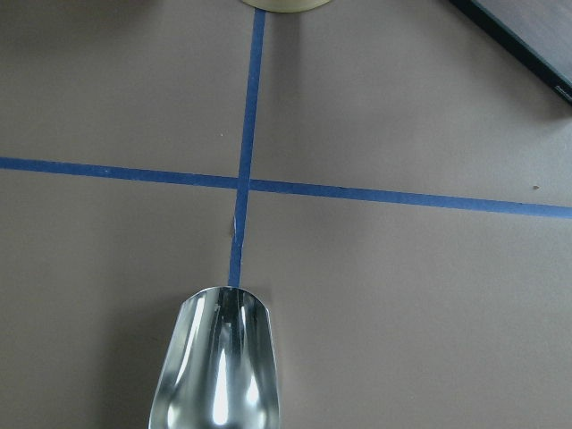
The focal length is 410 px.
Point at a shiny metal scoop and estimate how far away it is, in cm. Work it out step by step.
Location: (217, 380)
Edges: (165, 357), (273, 357)
Span in the image = 273 − 165 = 108 px
True span ≈ 8.6 cm
Distance from the camera = focal length × true span ÷ span in the image = 410 × 8.6 ÷ 108 = 32.6 cm
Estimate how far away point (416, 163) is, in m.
0.37
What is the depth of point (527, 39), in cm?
36.7
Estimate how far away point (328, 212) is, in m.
0.36
